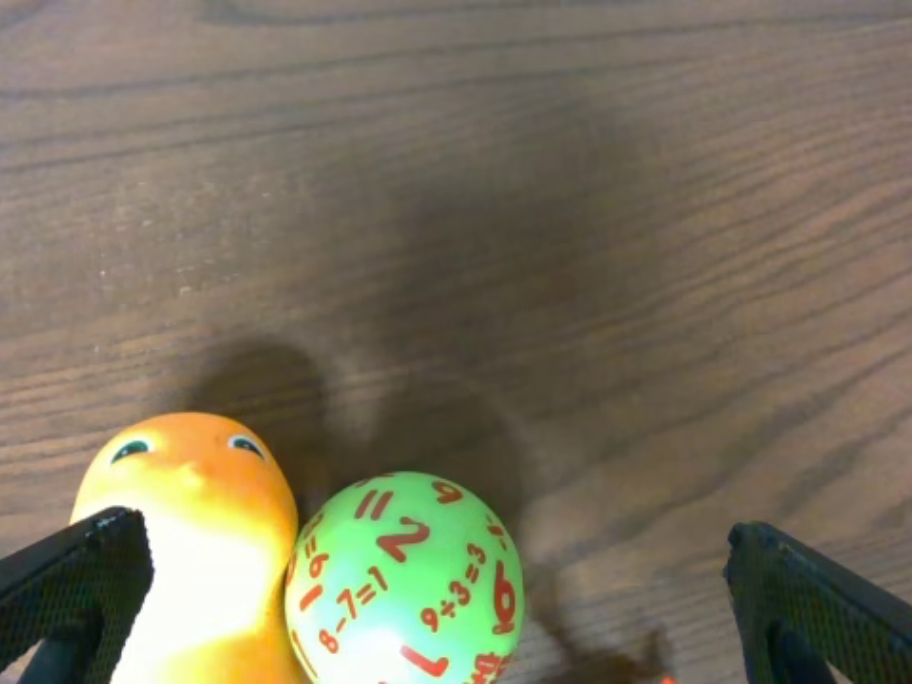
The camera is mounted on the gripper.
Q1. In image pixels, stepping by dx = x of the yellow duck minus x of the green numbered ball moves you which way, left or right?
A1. Left

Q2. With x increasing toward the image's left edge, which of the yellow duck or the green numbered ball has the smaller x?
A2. The green numbered ball

